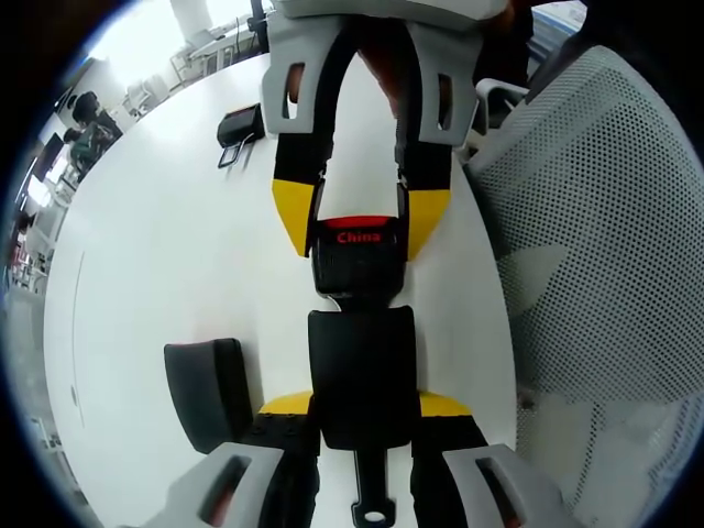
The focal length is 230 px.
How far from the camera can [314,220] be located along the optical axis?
0.392 ft

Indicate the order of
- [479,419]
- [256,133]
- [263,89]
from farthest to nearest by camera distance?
[256,133]
[479,419]
[263,89]

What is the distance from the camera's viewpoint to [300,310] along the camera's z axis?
0.14 meters

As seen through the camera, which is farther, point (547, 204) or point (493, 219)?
point (493, 219)

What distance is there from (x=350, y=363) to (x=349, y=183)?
12.5 centimetres

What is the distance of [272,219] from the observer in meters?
0.15

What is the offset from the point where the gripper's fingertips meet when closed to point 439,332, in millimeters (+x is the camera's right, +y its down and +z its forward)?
(43, -26, 18)

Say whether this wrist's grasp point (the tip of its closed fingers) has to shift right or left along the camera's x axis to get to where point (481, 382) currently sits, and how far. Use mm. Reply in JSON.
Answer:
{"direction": "right", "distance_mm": 71}

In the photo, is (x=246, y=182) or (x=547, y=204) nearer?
(x=547, y=204)

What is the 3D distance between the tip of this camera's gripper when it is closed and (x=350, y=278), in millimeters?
60

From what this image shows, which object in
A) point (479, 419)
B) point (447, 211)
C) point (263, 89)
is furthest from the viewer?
point (447, 211)

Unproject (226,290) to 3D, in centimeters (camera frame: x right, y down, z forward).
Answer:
(-9.4, 0.8, 14.1)

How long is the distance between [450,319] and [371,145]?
149mm

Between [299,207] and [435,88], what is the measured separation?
3.35 inches

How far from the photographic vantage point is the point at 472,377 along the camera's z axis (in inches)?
4.92

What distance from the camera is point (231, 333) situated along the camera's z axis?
0.439 feet

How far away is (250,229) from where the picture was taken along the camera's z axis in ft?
0.50

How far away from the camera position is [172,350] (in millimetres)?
101

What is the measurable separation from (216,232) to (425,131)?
6.29 inches

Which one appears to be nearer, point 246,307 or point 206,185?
point 246,307

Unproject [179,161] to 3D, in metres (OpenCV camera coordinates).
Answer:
(-0.212, -0.136, 0.182)

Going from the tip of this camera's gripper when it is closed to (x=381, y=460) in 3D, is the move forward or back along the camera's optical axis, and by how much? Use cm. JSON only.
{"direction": "back", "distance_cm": 1.9}

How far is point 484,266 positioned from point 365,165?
0.378 ft

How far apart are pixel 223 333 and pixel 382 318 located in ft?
0.35

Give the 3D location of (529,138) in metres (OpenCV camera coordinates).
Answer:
(0.122, -0.103, 0.114)

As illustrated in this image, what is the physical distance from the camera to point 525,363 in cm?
14.0

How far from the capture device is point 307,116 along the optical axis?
0.268 feet
